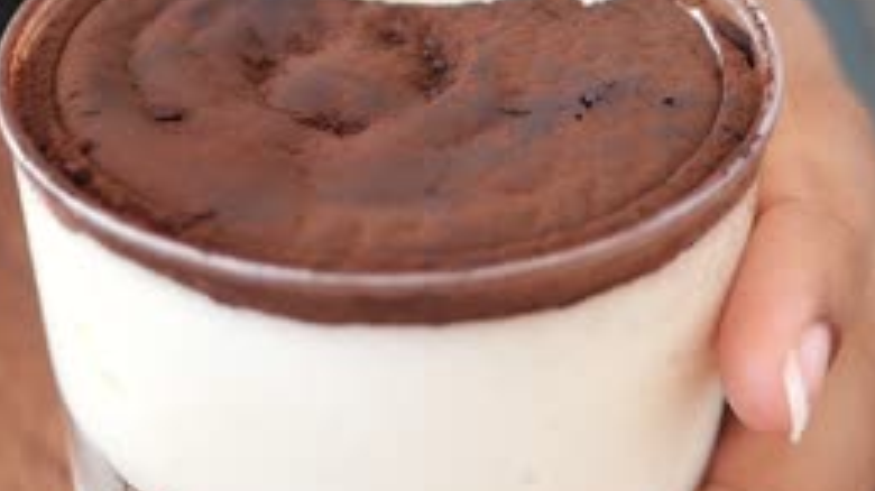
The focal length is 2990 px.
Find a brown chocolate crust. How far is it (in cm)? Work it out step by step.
Position in the image: (371, 129)
Endpoints: (1, 89), (755, 149)
Size in the image = √((755 - 1)² + (149 - 89)²) = 756 px
Real size ≈ 8.3 cm
Depth = focal length · real size / size in the image = 2990 · 8.3 / 756 = 32.8 cm
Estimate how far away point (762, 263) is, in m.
0.337
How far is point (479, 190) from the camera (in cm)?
31.5
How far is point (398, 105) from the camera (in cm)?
33.3
